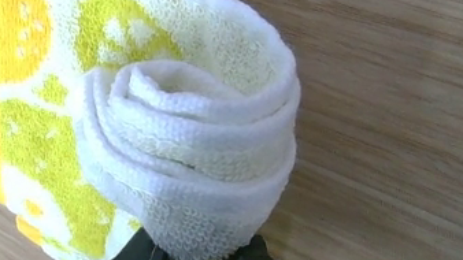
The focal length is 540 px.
The towel seen at <123, 97> is positioned to the gripper's left.
